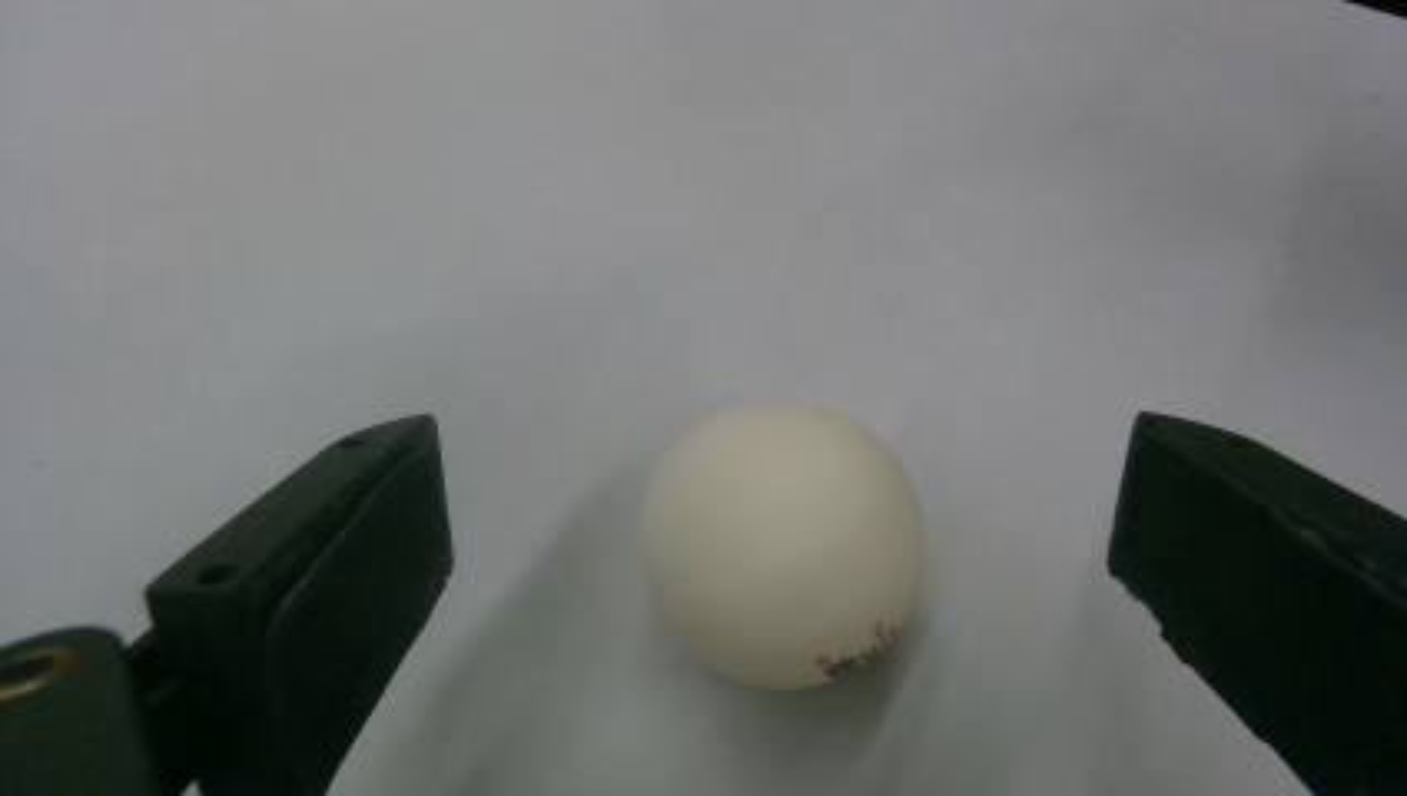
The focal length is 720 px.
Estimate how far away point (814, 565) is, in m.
0.09
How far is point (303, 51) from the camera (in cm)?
21.4
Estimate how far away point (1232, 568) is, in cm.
6.6
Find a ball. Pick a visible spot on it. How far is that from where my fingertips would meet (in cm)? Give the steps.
Where the fingertips would meet: at (765, 446), depth ≈ 11.4 cm
Ball: at (781, 545), depth ≈ 8.7 cm
Ahead = object depth − fingertip depth = 8.7 − 11.4 = -2.7 cm
Right of the fingertips ≈ 0.0 cm
Down from the fingertips ≈ 1.0 cm
Straight-line distance = √(ahead² + right² + down²) = √((-2.7)² + 0.0² + 1.0²) = 2.9 cm
